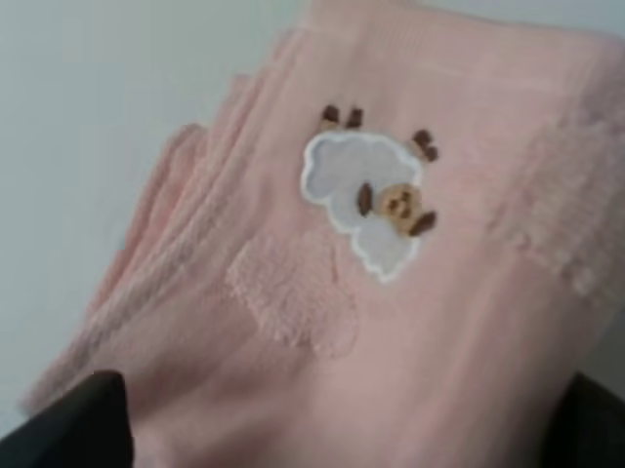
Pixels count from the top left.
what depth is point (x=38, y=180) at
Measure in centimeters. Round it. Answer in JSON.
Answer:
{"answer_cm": 22}
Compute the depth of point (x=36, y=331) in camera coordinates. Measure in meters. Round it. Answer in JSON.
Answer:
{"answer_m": 0.22}
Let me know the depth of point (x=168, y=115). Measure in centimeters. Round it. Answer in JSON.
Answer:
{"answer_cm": 21}
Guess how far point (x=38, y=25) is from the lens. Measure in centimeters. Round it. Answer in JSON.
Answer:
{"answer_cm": 23}
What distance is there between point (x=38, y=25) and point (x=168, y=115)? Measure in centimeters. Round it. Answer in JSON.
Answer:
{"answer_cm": 7}
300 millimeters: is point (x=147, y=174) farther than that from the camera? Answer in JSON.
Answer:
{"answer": false}
